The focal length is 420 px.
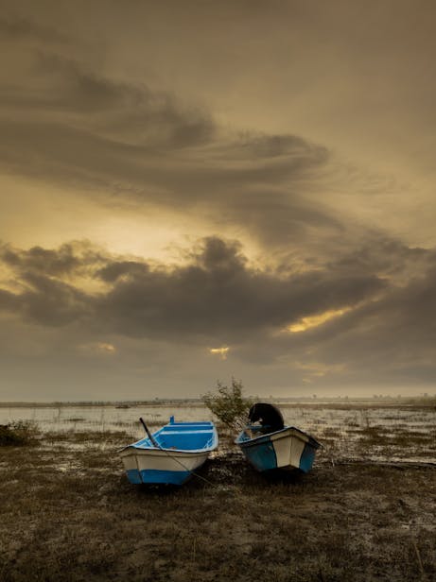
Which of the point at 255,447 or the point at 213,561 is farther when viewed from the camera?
the point at 255,447

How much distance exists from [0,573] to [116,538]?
2.38 m

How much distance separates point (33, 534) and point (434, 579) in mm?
7943

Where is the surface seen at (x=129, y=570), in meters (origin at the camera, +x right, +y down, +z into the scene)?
(-1.55, 4.91, 7.43)

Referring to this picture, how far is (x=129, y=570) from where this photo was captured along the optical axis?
24.4 feet

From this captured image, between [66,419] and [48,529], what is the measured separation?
40.0 meters

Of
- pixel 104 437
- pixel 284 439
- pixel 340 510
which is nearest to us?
pixel 340 510

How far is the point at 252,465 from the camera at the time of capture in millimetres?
15571

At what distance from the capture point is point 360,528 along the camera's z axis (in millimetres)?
9472

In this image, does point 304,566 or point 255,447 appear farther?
point 255,447

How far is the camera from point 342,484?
45.2 ft

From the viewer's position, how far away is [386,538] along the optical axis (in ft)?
29.1

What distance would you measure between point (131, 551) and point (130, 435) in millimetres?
22054

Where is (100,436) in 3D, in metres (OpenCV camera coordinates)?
(-7.95, 9.92, 28.72)

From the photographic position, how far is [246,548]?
835cm

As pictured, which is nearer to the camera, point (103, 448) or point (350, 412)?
point (103, 448)

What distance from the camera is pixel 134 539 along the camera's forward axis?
29.0 feet

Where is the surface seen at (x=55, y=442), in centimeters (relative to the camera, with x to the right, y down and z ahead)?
(-975, 916, 2542)

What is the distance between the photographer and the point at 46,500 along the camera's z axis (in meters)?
12.0

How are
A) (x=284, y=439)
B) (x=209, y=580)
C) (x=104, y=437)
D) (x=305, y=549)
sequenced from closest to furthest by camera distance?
(x=209, y=580)
(x=305, y=549)
(x=284, y=439)
(x=104, y=437)

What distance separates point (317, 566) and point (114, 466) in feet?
38.6

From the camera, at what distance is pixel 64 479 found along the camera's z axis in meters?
14.8

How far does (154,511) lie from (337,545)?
4.70 m
